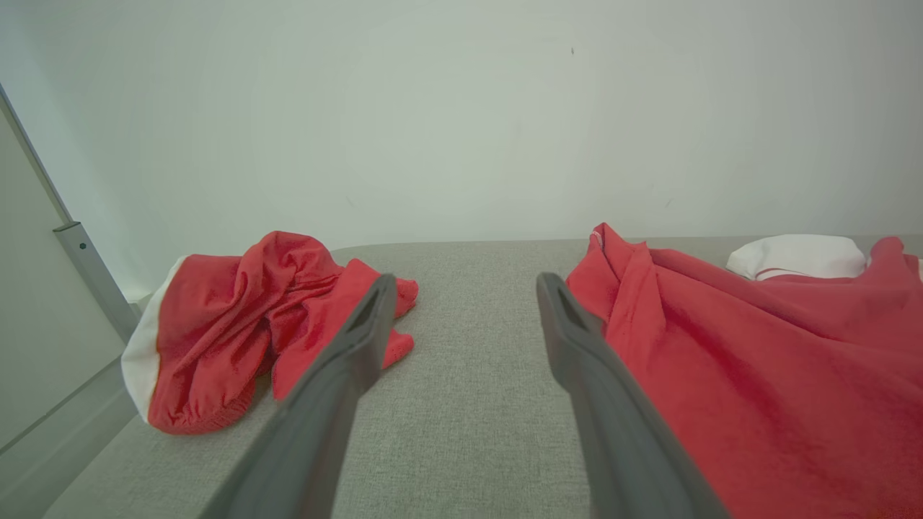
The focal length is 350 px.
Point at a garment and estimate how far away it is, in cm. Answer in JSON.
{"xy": [248, 312], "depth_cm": 25.6}
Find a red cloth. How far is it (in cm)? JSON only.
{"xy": [774, 362], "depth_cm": 23.3}
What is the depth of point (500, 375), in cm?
26.3
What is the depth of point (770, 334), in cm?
24.3
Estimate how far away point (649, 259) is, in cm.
32.3
